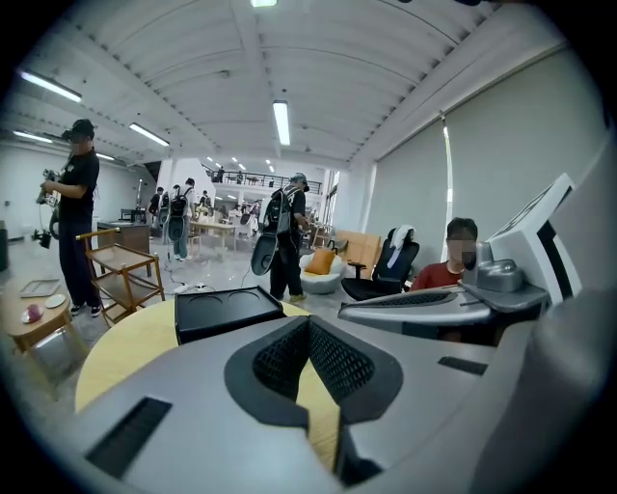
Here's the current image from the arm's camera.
Question: Is the spot at (400, 154) more remote from the camera than the spot at (347, 164)?
Answer: No.

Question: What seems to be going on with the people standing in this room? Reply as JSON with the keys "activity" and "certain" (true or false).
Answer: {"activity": "people standing around with handheld or worn equipment, perhaps testing or recording", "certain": false}

Question: Report the depth value at the container at (231, 311). (Unit: m) Round it.
Answer: The picture puts the container at (231, 311) at a depth of 0.3 m.

Question: Not the pixel distance, the real one: how far is the spot at (218, 272) from the container at (231, 311)? (Unit: m) Round it.
Answer: As the crow flies, the spot at (218, 272) to the container at (231, 311) is 2.5 m.

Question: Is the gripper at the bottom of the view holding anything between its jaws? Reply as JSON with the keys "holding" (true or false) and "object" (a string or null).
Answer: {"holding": false, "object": null}

Question: What's the camera depth reading for the spot at (218, 272)? (Unit: m) Round it.
Answer: Looking through the camera, the spot at (218, 272) is about 2.4 m away.

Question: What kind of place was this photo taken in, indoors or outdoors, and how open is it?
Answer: A large, open indoor room

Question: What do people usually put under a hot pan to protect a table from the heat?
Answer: A trivet or heat-resistant mat

